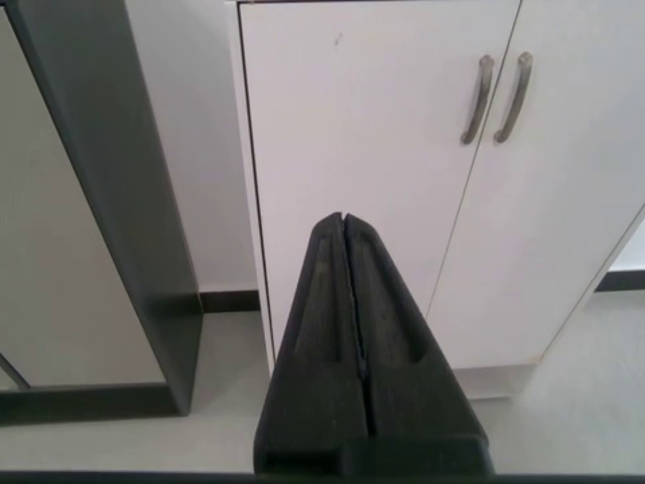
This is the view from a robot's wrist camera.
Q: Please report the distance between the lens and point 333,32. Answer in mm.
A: Somewhere near 380 millimetres.
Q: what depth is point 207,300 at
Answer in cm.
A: Around 104.6 centimetres.
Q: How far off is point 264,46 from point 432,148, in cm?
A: 20.4 centimetres
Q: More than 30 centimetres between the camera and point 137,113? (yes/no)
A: yes
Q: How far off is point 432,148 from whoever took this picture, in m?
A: Maybe 0.477 metres.
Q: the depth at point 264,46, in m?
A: 0.380 metres.
